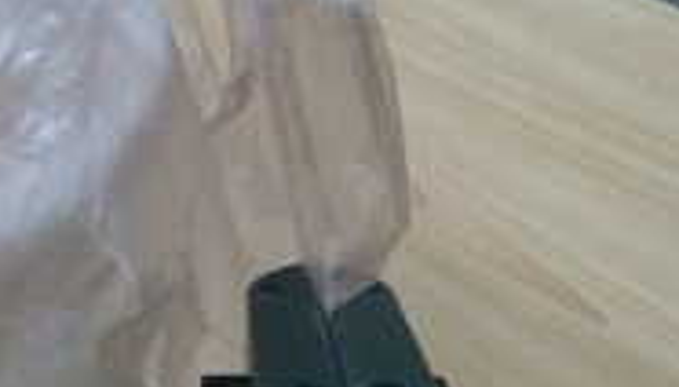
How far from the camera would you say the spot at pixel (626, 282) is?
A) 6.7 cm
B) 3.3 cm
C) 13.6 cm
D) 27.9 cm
D) 27.9 cm
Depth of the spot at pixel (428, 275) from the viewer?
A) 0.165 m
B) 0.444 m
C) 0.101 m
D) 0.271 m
D) 0.271 m
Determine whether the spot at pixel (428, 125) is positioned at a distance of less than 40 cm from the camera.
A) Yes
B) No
A) Yes
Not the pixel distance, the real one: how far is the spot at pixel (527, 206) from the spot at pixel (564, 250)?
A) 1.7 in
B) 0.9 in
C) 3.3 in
B) 0.9 in
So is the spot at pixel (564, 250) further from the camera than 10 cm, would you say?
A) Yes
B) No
A) Yes
